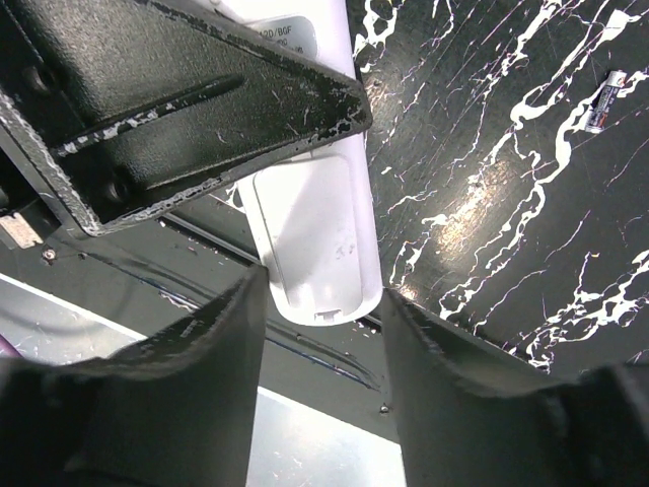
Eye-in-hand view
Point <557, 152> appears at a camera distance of 0.306 m.
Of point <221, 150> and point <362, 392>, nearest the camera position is point <221, 150>.
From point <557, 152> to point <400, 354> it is 0.266 m.
